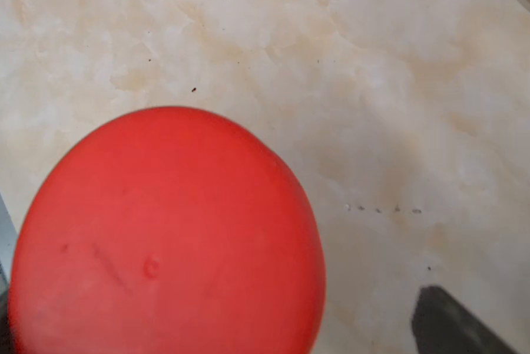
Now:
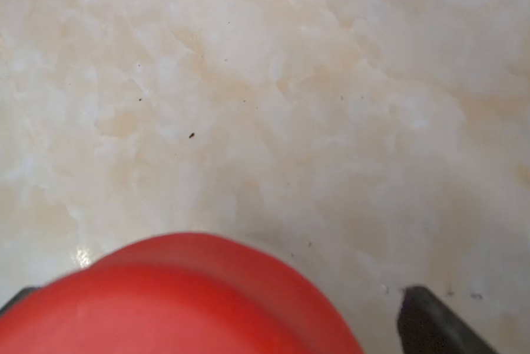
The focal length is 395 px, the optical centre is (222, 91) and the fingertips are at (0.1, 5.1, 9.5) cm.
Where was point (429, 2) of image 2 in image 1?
out of view
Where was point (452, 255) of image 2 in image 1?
[399, 181]
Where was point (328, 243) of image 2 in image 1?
[304, 174]
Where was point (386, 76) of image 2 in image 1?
[353, 45]
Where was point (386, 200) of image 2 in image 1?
[350, 140]
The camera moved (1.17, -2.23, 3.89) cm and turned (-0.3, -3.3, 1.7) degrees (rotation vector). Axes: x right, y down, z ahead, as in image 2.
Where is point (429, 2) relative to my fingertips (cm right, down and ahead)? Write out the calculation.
Same point in image 1: out of view, so can't triangulate
Depth by eye ~ 19.4 cm
Right of the camera ~ 10.2 cm
Down from the camera ~ -4.1 cm
From the fingertips = (right, down, depth) - fingertips = (10.2, -4.1, 19.4) - (0.1, 5.1, 9.5) = (10.1, -9.2, 9.9) cm
Would closing now pinch that exact spot? no
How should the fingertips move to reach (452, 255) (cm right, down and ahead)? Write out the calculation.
Same point in image 1: (399, 181)
Lens distortion: small
Corrected for the turn = (399, 181) rotated by (0.3, 3.3, -1.7) degrees = (430, 176)
Shift in y = 176 - 255 = -79 px
Pixels from centre = 176 - 91 = 85 px
Depth = (focal length * move down - pixels from centre * move ahead) / shift = (395 * (-2.23) - 85 * 3.89) / (-79) = (-880.85 - 330.65) / (-79) = -1211.5 / (-79) = 15.3 cm
Right of the camera ~ 8.9 cm
Down from the camera ~ 5.9 cm
From the fingertips = (right, down, depth) - fingertips = (8.9, 5.9, 15.3) - (0.1, 5.1, 9.5) = (8.8, 0.8, 5.8) cm
Would closing now pinch that exact spot? no
